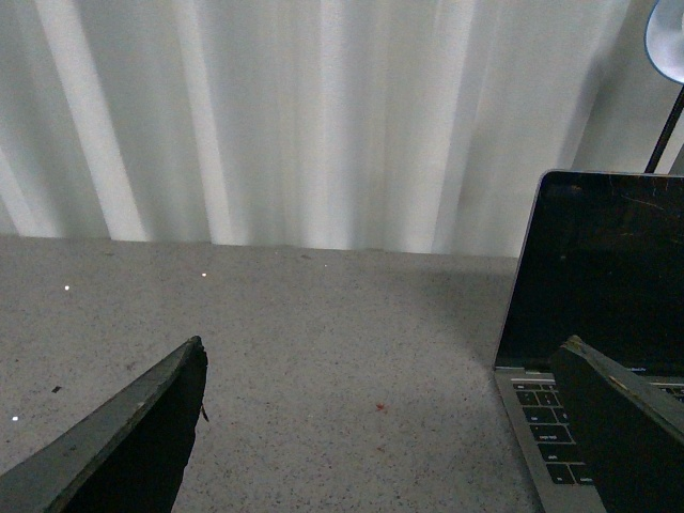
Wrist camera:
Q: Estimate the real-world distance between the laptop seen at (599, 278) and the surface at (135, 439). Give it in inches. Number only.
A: 16.0
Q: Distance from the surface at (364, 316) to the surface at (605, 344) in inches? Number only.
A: 9.8
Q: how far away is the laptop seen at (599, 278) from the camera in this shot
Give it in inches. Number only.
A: 14.9
